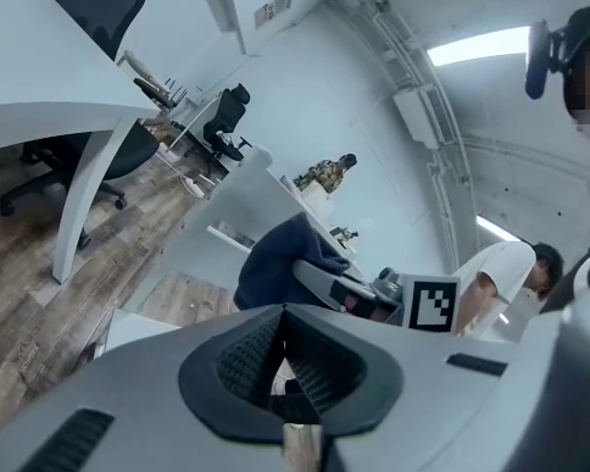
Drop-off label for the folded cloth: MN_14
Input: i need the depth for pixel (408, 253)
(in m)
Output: 4.00
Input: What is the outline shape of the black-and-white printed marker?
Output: The marker is square.
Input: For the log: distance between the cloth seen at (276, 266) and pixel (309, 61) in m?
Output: 3.02
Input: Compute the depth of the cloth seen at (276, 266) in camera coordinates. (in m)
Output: 0.22
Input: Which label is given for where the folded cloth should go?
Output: The folded cloth should go to MN_14.
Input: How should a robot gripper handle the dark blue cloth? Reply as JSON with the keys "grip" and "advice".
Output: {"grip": "pinch a fold of the fabric", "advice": "Lift it slowly and keep it from snagging on nearby things."}
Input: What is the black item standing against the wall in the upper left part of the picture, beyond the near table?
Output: It is a black office chair.
